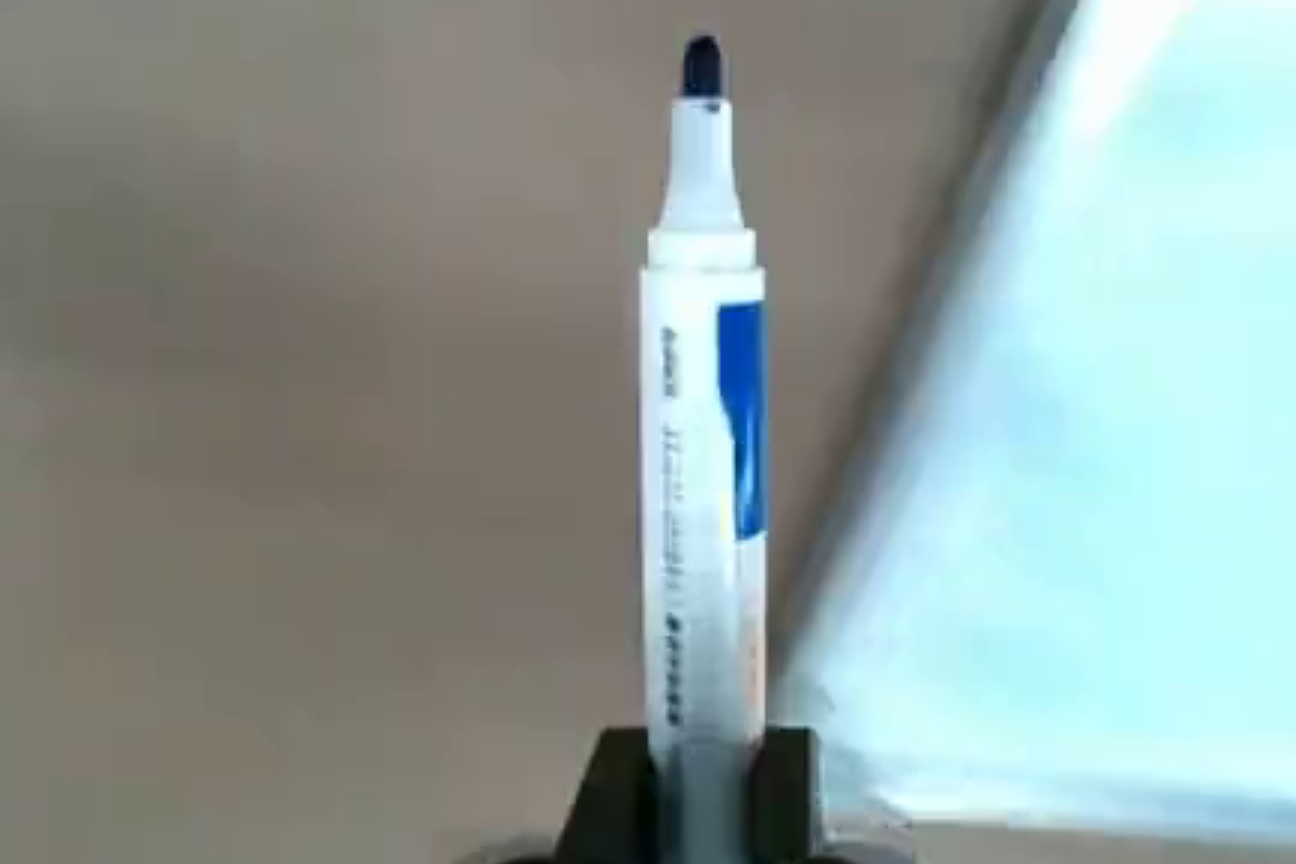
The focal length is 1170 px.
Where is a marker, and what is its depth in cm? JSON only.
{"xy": [703, 478], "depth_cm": 13.3}
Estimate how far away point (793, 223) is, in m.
0.278
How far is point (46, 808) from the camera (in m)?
0.323
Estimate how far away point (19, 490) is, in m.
0.274
